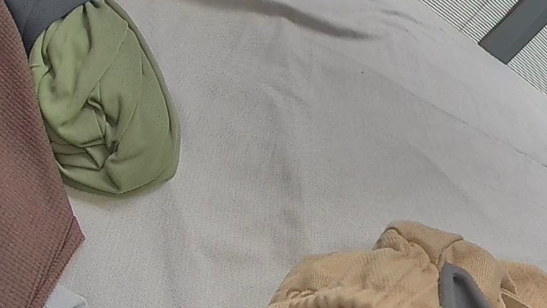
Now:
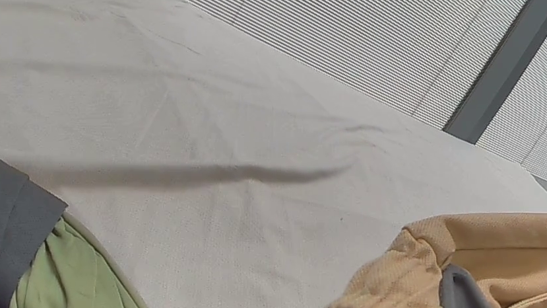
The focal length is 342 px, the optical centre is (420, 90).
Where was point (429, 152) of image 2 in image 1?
[460, 54]
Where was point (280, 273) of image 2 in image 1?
[295, 95]
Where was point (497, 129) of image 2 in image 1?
[530, 56]
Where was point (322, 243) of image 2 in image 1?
[340, 85]
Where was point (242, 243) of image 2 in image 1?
[265, 62]
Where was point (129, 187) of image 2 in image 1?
out of view
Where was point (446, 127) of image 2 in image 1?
[481, 42]
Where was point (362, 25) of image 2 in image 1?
out of view
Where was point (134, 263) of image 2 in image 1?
[161, 50]
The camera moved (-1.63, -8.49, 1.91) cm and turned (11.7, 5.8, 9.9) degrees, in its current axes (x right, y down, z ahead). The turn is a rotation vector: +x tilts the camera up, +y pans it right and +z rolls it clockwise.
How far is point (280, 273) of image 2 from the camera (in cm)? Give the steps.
Match in image 1: (295, 95)
Lens distortion: too large to triangulate
Depth by eye ≈ 30.6 cm
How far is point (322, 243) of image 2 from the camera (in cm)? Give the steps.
Match in image 1: (340, 85)
Lens distortion: too large to triangulate
Depth by eye ≈ 38.4 cm
